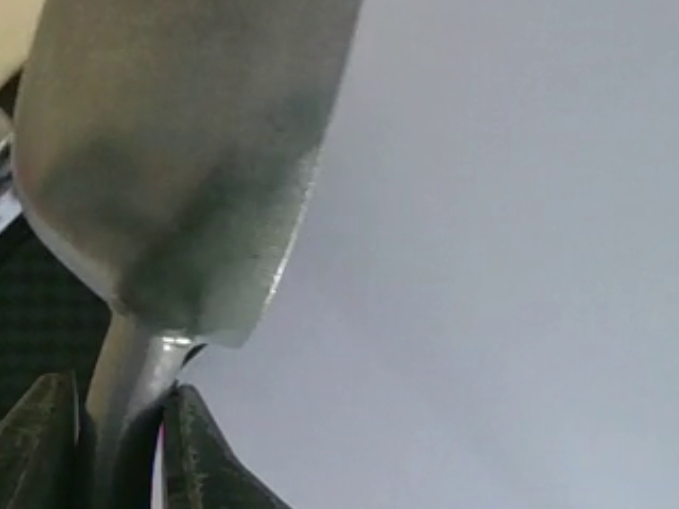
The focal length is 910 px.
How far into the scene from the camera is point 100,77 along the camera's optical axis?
112 millimetres

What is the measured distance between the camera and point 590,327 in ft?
2.541

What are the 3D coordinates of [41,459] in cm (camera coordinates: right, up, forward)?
(-3.4, -2.3, 10.0)

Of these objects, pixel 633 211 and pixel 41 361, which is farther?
pixel 41 361

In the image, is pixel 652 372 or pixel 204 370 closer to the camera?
pixel 652 372

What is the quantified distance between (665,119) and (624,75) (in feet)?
0.122

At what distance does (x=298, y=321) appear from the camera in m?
1.018

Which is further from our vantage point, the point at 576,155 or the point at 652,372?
the point at 652,372

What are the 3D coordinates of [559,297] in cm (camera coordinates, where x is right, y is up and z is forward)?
(17.0, -3.5, 77.5)

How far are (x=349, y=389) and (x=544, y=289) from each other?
0.310 metres

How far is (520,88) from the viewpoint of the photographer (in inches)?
25.22

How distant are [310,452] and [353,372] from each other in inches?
3.93

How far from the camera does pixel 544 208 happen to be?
2.343 feet

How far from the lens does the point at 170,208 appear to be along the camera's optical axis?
0.111m

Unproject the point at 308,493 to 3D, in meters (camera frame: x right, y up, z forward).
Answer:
(-0.036, -0.254, 0.984)

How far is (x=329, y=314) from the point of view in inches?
40.51

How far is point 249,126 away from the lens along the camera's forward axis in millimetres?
110

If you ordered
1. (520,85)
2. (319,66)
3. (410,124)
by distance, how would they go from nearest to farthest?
(319,66) → (520,85) → (410,124)

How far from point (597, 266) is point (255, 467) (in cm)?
43.5

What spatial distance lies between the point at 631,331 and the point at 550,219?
11.1cm

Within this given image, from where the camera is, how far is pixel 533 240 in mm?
747

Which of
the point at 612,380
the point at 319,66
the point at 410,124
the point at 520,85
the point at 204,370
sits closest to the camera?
the point at 319,66
